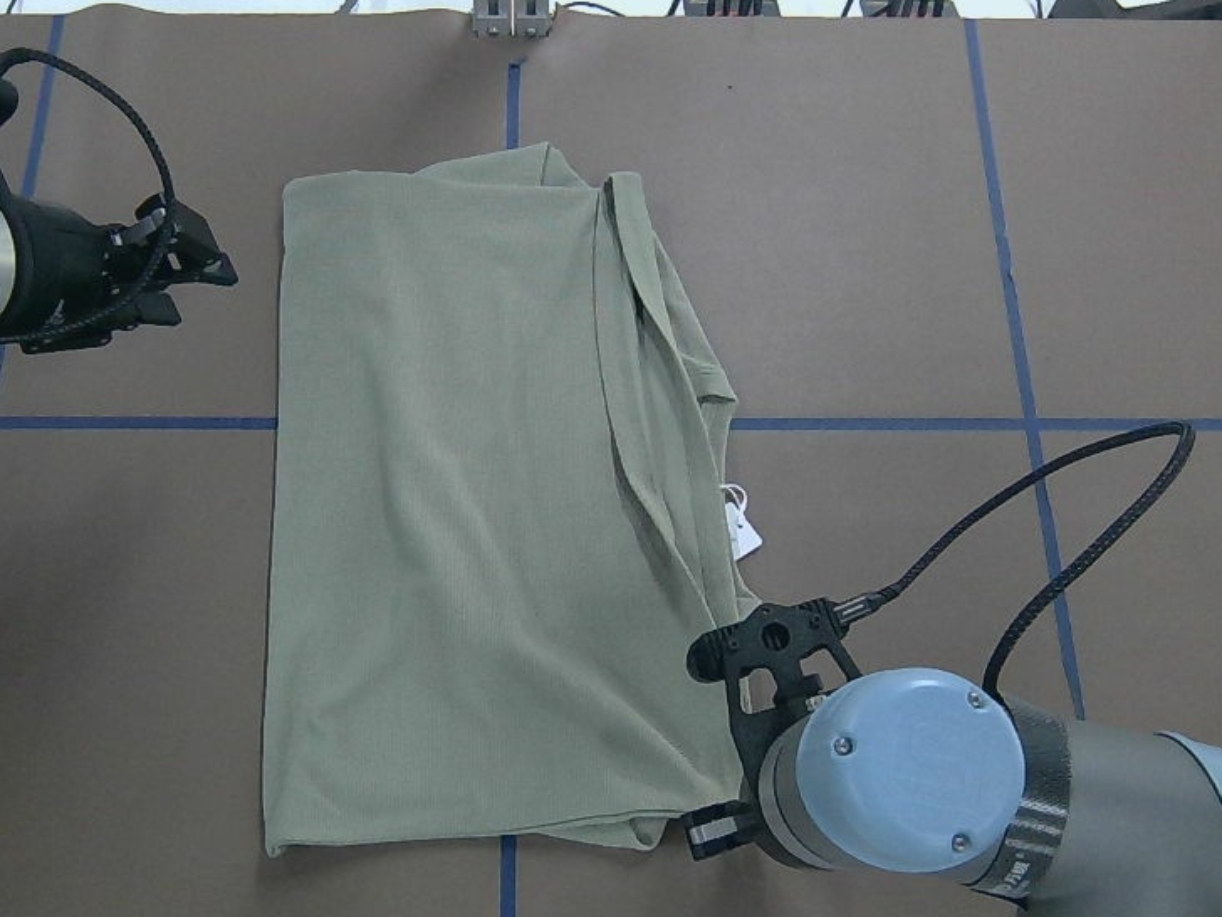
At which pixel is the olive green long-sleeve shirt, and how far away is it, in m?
(499, 410), 0.889 m
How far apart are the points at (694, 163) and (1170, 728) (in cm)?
57.1
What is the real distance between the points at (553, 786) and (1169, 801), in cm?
41.1
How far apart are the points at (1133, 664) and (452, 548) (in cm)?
49.1
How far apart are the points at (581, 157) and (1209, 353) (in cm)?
52.8
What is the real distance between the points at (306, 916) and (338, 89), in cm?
68.7
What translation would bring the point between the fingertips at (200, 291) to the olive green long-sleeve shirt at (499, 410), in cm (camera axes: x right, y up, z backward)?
19.3, -6.3, -11.6
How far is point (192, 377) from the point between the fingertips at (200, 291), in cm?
14.5
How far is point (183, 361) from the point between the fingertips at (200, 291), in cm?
15.3
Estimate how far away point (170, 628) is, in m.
0.838
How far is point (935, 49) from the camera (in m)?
1.030
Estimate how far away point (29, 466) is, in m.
0.884
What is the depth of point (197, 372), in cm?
90.8
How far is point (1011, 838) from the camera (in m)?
0.453
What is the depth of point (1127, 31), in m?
1.039
